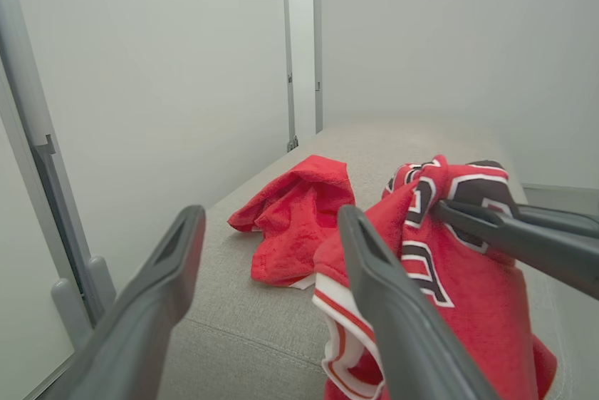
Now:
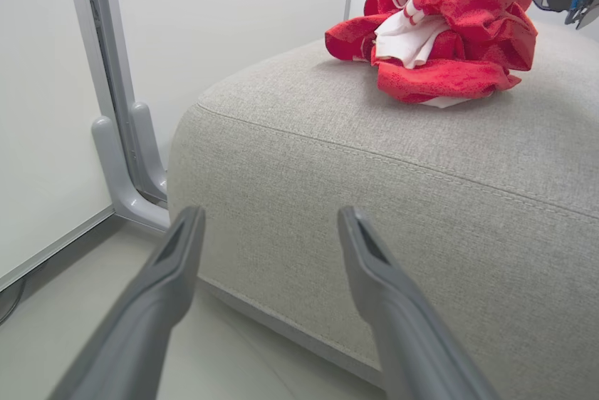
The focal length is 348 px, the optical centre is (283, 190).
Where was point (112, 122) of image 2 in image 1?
[71, 280]
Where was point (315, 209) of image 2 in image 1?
[212, 385]
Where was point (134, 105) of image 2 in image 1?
[91, 260]
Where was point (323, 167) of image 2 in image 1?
[213, 351]
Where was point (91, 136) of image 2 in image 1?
[51, 299]
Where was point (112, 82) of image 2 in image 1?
[68, 247]
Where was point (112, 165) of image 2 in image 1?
[72, 317]
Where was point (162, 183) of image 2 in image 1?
hidden
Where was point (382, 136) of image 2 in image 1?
[254, 323]
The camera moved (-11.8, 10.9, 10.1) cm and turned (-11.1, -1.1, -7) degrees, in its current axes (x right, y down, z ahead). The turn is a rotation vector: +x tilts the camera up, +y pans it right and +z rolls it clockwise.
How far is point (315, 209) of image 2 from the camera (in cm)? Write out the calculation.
Same point in image 1: (212, 385)
Lens distortion: small
With the camera's turn undone = (212, 385) rotated by (11.1, 1.1, 7) degrees = (207, 295)
Parallax in x = 207 - 315 = -108 px
Pixels from centre = 207 - 283 = -76 px
Depth = (focal length × move right - pixels from centre × move ahead) / parallax = (348 × (-11.8) - (-76) × 10.1) / (-108) = (-4106.4 - (-767.6)) / (-108) = -3338.8 / (-108) = 30.9 cm
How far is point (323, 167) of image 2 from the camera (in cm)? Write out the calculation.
Same point in image 1: (213, 351)
Lens distortion: small
With the camera's turn undone = (213, 351) rotated by (11.1, 1.1, 7) degrees = (210, 266)
Parallax in x = 210 - 323 = -113 px
Pixels from centre = 210 - 283 = -73 px
Depth = (focal length × move right - pixels from centre × move ahead) / parallax = (348 × (-11.8) - (-73) × 10.1) / (-113) = (-4106.4 - (-737.3)) / (-113) = -3369.1 / (-113) = 29.8 cm
